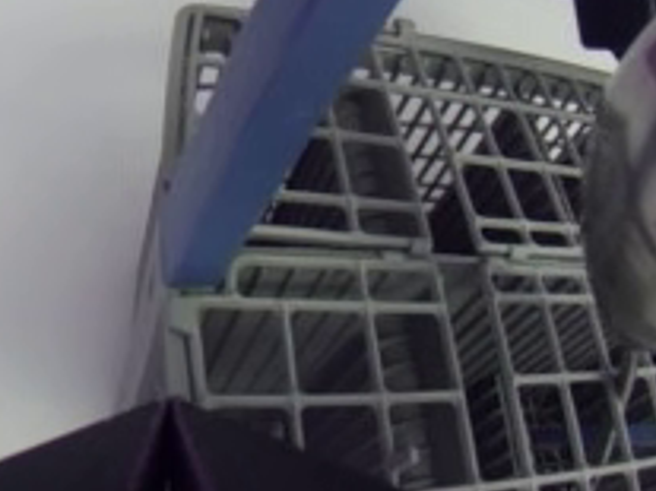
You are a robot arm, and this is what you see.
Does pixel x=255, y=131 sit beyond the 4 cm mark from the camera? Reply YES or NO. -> YES
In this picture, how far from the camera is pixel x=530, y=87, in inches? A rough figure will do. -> About 8 in
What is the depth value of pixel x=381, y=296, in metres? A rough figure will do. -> About 0.15 m
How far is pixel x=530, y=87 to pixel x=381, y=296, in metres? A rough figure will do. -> About 0.09 m
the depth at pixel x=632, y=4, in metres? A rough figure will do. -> About 0.22 m
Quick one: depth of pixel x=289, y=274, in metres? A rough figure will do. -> About 0.14 m
